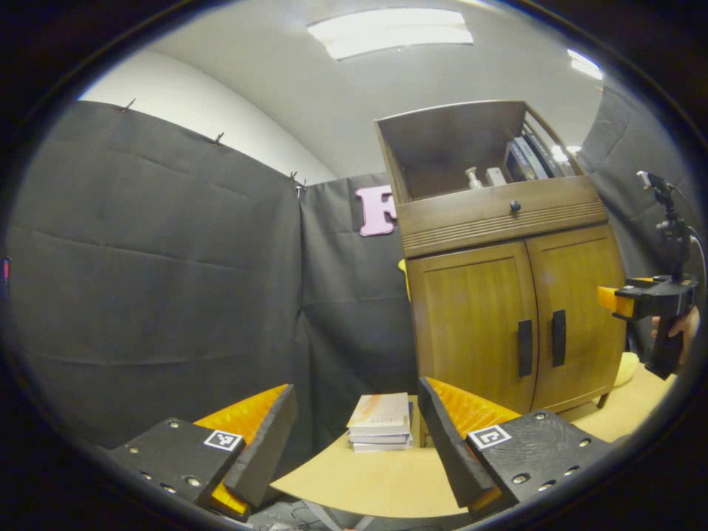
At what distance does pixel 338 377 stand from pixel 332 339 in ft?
0.740

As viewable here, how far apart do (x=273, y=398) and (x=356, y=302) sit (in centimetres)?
100.6

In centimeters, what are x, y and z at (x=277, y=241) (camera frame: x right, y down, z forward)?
(-42.3, -15.1, 126.0)

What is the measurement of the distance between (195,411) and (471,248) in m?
1.088

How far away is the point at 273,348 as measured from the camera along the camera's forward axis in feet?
3.421

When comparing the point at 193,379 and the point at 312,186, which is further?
the point at 312,186

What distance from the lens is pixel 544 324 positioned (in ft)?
1.160

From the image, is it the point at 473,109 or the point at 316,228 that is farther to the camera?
the point at 316,228

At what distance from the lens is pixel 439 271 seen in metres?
0.430

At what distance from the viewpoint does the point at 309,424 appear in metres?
0.995

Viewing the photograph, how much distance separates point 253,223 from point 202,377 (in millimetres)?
871

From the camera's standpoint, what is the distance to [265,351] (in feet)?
3.274

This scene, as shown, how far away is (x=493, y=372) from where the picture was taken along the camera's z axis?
0.386 meters

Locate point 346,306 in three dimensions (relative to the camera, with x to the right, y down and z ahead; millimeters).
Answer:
(-34, 223, 1119)

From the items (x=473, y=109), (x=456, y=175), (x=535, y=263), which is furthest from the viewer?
(x=456, y=175)

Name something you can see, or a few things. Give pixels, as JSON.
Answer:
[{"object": "bright rectangular light panel", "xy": [390, 31]}]

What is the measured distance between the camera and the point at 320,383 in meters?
1.068

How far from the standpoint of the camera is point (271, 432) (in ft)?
0.277
